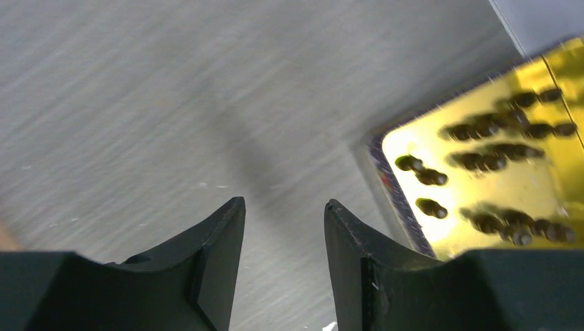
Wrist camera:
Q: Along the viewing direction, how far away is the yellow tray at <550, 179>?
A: The camera is separated from the yellow tray at <550, 179> by 25.7 centimetres.
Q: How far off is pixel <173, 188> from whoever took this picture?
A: Pixel <173, 188> has a depth from the camera of 27.3 centimetres.
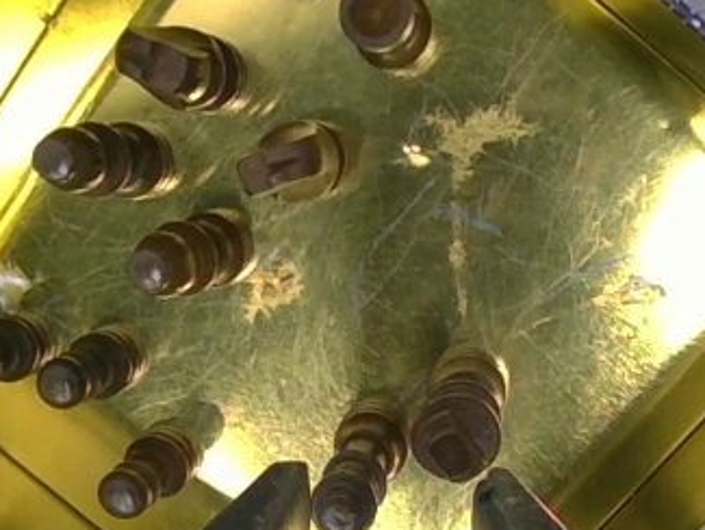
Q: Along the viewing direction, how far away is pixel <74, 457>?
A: The camera is separated from pixel <74, 457> by 23.3 centimetres.
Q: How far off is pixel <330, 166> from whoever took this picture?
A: Pixel <330, 166> has a depth from the camera of 18.8 centimetres.
